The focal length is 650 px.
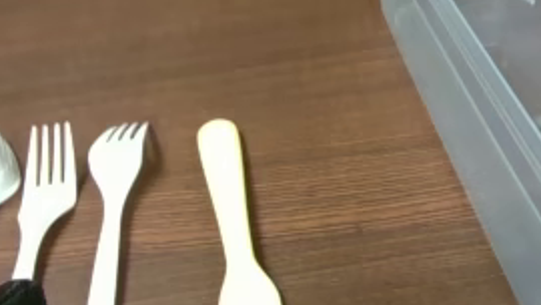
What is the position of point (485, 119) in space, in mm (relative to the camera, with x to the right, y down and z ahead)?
(80, -12, 234)

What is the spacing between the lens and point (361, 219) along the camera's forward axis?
1.022ft

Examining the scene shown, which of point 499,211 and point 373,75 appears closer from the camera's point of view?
point 499,211

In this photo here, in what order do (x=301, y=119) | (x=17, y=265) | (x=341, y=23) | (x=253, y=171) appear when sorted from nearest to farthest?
(x=17, y=265), (x=253, y=171), (x=301, y=119), (x=341, y=23)

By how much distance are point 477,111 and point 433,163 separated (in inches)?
3.65

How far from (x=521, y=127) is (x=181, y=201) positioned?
0.610 ft

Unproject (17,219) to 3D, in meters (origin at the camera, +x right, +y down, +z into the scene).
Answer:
(-0.122, 0.032, 0.344)

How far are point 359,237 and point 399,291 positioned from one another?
3.4 centimetres

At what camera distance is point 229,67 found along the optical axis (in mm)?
414

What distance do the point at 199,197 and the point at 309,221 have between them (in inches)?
2.31

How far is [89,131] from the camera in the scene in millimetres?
386

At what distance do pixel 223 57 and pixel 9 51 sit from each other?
0.149 m

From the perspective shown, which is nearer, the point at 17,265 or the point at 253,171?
the point at 17,265

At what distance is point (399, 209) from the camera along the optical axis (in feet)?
1.024

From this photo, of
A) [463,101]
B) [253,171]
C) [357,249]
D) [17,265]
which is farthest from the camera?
[253,171]

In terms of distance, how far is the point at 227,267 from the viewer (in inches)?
11.79

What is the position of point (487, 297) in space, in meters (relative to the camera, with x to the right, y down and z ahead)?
(0.092, 0.061, 0.271)

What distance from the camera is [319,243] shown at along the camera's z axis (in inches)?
12.00

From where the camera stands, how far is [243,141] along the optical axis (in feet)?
1.188

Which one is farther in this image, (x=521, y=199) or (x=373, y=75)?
(x=373, y=75)

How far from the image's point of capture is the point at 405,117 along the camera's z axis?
357 mm

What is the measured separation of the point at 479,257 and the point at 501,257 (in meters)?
0.011

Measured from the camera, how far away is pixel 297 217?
12.51 inches
